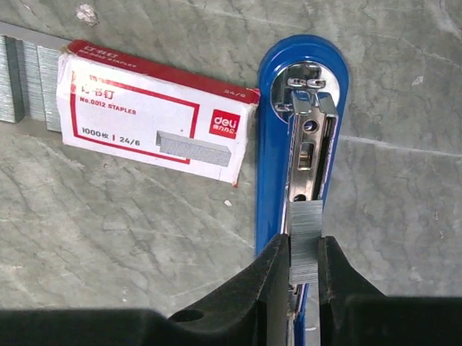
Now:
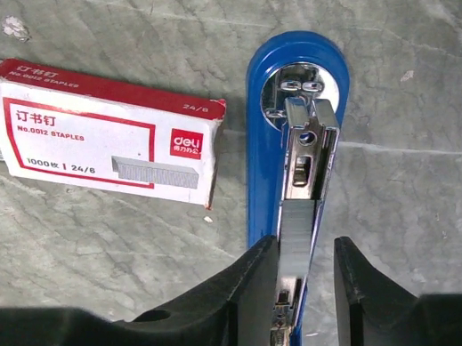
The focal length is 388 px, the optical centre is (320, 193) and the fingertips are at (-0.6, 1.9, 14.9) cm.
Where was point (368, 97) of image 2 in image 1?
[383, 97]
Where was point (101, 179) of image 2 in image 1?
[144, 151]
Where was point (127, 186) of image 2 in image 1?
[166, 160]
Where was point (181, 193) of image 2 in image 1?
[212, 170]
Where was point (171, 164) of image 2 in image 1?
[208, 142]
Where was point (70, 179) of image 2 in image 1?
[116, 150]
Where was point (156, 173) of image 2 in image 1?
[193, 149]
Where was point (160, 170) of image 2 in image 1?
[198, 146]
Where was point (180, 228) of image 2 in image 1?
[201, 209]
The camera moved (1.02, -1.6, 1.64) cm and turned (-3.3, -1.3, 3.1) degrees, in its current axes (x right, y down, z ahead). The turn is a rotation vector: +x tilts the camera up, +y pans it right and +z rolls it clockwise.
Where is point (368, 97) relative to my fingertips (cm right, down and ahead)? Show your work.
Match in image 1: (383, 97)
Lens distortion: small
Without the rotation = (383, 97) rotated by (3.3, 1.3, -3.1) degrees = (387, 69)
Disparity in y = 69 - 97 = -28 px
Pixels from centre = 69 - 193 = -124 px
Depth = (focal length * move down - pixels from centre * move ahead) / disparity = (388 * (-1.6) - (-124) * 1.64) / (-28) = (-620.8 - (-203.36)) / (-28) = -417.44 / (-28) = 14.9 cm
Right of the camera = (x - centre x) * depth / focal length = (368 - 320) * 14.9 / 388 = 1.8 cm
Down from the camera = (y - centre y) * depth / focal length = (97 - 193) * 14.9 / 388 = -3.7 cm
From the fingertips = (right, down, depth) - fingertips = (1.8, -3.7, 14.9) - (-0.6, 1.9, 14.9) = (2.4, -5.6, 0.0) cm
Between the fingers? no
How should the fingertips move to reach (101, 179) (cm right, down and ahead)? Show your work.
Match in image 1: (144, 151)
Lens distortion: small
Without the rotation = (144, 151) rotated by (3.3, 1.3, -3.1) degrees = (151, 138)
Disparity in x = 151 - 101 = 50 px
Pixels from centre = 151 - 320 = -169 px
Depth = (focal length * move right - pixels from centre * move ahead) / disparity = (388 * 1.02 - (-169) * 1.64) / 50 = (395.76 - (-277.16)) / 50 = 672.92 / 50 = 13.5 cm
Right of the camera = (x - centre x) * depth / focal length = (101 - 320) * 13.5 / 388 = -7.6 cm
Down from the camera = (y - centre y) * depth / focal length = (179 - 193) * 13.5 / 388 = -0.5 cm
From the fingertips = (right, down, depth) - fingertips = (-7.6, -0.5, 13.5) - (-0.6, 1.9, 14.9) = (-7.0, -2.4, -1.4) cm
Between the fingers? no
